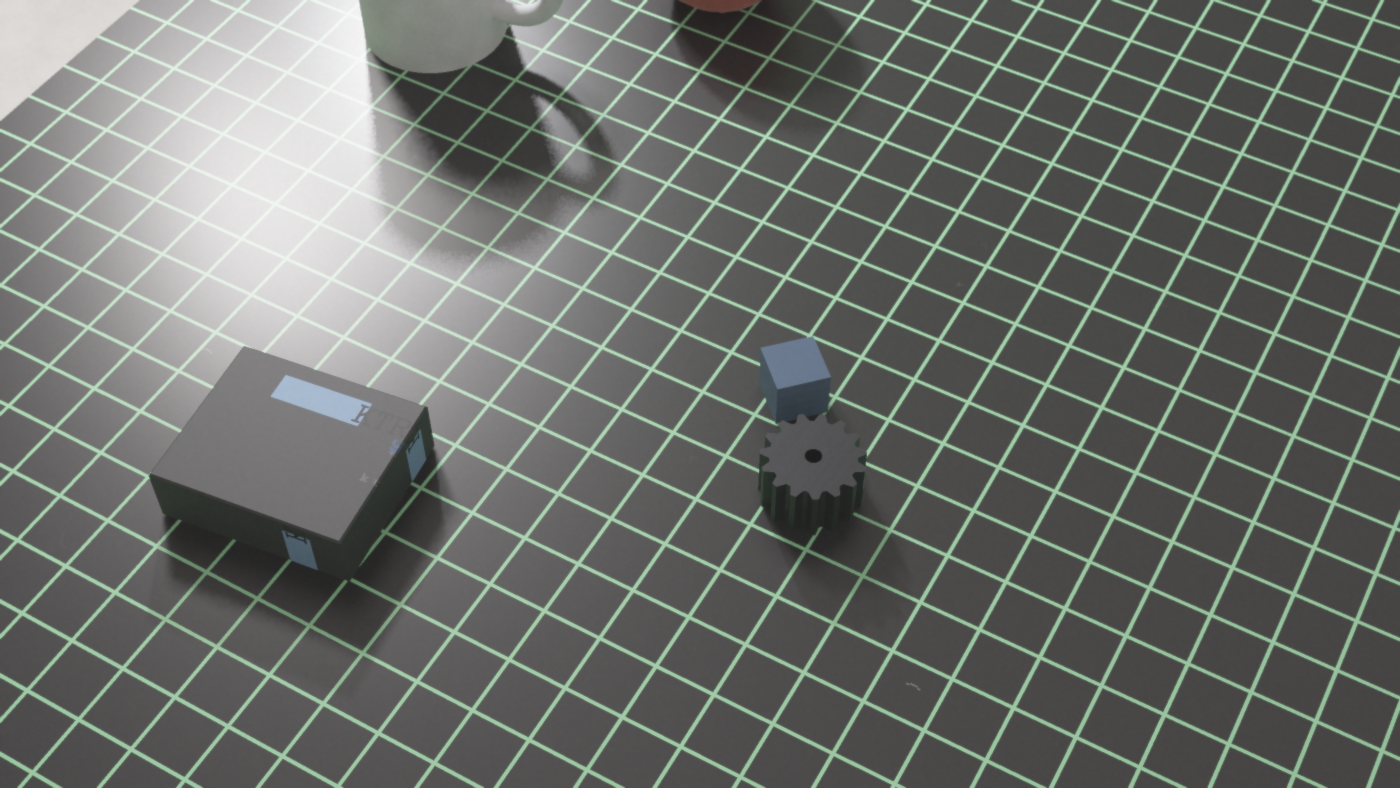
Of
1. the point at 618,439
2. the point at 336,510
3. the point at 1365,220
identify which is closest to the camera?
the point at 336,510

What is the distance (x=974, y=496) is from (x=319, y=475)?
0.830ft

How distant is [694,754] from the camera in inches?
26.53

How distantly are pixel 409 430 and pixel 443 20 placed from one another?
236mm

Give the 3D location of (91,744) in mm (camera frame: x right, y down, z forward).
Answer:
(-217, 125, 676)

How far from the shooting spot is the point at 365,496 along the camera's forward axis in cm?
71.1

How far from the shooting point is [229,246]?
2.717ft

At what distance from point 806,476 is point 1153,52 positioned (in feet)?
1.059

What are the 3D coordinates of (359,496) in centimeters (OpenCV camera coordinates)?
(-12.8, 3.8, 71.1)

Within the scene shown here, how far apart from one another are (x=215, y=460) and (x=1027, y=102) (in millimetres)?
408

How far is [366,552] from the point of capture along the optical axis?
72.5 cm

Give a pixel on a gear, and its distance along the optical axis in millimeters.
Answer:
(812, 474), 722 millimeters

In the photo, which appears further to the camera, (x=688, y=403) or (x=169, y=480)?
(x=688, y=403)

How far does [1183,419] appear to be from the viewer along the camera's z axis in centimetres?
76.9

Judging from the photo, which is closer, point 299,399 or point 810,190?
point 299,399

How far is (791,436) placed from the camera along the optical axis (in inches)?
28.86

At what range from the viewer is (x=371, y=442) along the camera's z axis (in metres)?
0.727

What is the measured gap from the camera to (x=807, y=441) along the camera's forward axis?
732 mm
